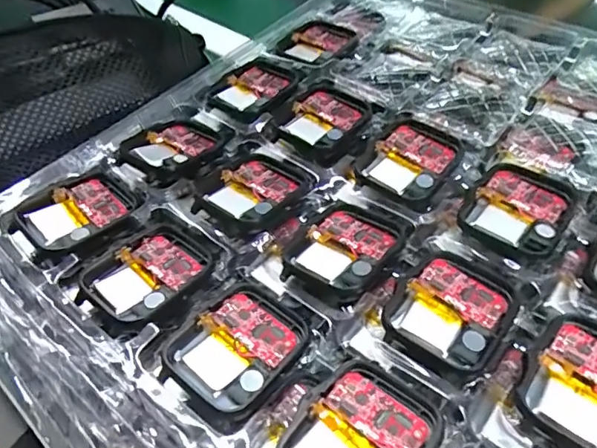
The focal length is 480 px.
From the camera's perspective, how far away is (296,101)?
0.245 metres

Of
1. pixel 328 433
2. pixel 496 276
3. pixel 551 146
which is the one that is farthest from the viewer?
pixel 551 146

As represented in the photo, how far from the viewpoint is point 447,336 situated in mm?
161

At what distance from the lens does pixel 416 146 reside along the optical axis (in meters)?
0.219

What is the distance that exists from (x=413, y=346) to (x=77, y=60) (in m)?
0.291

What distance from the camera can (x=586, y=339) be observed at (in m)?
0.153

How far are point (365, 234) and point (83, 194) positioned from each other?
0.125 metres

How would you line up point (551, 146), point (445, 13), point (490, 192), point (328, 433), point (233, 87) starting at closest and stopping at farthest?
point (328, 433) → point (490, 192) → point (551, 146) → point (233, 87) → point (445, 13)

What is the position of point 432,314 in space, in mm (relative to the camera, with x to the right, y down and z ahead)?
(47, 32, 166)

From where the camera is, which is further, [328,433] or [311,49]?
[311,49]

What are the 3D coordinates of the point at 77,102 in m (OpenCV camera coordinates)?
(-0.141, -0.077, 0.308)

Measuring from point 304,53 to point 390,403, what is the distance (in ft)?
0.687

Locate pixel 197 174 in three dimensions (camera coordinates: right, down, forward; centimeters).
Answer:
(-4.6, -2.2, 21.9)

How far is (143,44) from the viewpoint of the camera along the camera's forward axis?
1.147 feet

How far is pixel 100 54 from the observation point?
320mm

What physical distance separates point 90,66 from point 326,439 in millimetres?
290

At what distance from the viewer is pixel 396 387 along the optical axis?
0.493ft

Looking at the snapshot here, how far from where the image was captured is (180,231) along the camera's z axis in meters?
0.199

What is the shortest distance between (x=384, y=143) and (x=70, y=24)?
8.56 inches

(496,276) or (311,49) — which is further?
(311,49)

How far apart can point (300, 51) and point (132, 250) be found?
162 millimetres

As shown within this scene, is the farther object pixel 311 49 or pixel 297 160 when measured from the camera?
pixel 311 49

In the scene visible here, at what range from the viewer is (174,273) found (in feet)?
0.605
